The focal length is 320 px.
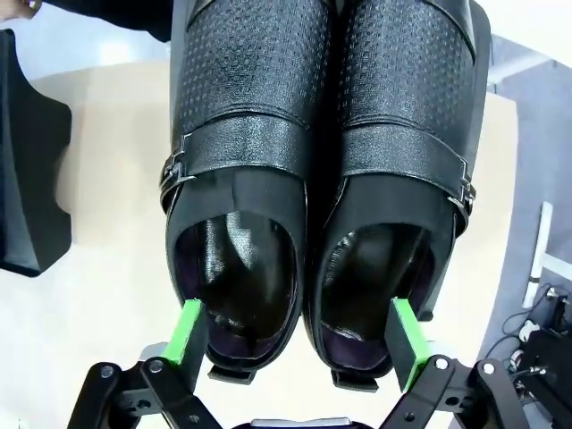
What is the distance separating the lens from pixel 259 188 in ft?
0.417

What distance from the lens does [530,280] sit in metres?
1.140

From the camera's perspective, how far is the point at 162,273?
0.317m

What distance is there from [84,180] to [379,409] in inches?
17.07

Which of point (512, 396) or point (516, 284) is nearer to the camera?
point (512, 396)

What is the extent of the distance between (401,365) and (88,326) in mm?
374

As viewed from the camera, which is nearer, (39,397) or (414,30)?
(414,30)

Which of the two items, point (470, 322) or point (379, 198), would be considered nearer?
point (379, 198)

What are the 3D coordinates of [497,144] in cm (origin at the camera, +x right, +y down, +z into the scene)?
(22.2, -8.0, 28.4)

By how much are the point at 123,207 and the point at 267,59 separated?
246 mm

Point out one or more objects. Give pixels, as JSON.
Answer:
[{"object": "buckle-strap shoes", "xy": [375, 150]}]

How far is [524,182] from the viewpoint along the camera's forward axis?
43.04 inches

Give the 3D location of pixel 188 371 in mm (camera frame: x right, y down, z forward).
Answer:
(-36, 56, 106)

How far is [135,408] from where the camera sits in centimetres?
9.1

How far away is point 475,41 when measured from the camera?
161 millimetres

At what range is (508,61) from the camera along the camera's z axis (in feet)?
1.739

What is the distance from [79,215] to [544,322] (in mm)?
1821

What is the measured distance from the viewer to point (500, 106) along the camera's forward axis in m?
0.278
